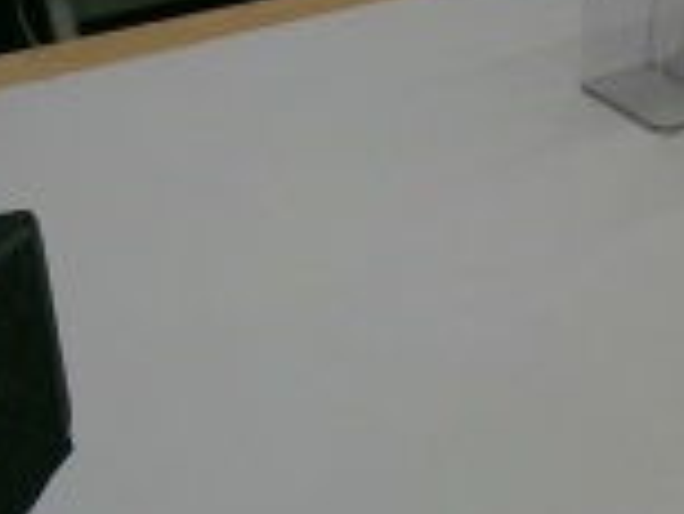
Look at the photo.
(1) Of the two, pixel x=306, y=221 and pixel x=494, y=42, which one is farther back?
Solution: pixel x=494, y=42
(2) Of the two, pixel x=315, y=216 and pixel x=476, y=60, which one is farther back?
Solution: pixel x=476, y=60
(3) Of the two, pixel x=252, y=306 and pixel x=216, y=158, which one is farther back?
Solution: pixel x=216, y=158
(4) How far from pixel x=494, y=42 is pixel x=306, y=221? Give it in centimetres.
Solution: 18.6 cm
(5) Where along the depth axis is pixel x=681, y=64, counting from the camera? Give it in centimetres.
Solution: 38.8 cm
